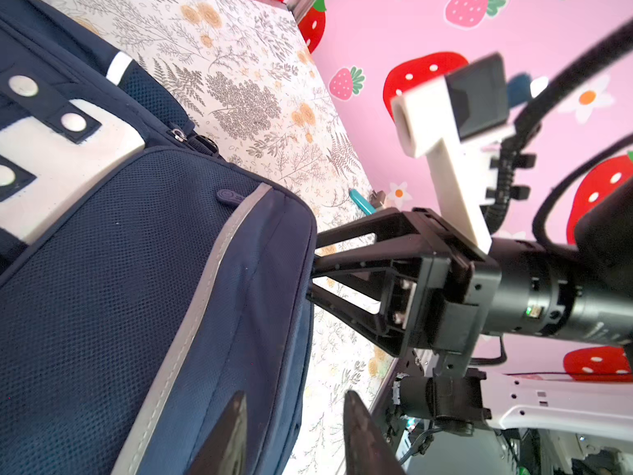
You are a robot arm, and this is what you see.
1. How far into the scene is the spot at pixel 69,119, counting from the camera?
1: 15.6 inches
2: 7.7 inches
2
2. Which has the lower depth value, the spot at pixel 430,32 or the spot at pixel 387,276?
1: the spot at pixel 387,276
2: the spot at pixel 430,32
1
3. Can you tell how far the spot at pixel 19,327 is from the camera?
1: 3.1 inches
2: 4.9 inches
2
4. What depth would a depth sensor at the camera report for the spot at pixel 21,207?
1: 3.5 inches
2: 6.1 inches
2
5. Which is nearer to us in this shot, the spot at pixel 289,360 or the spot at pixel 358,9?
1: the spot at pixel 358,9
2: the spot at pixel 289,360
2
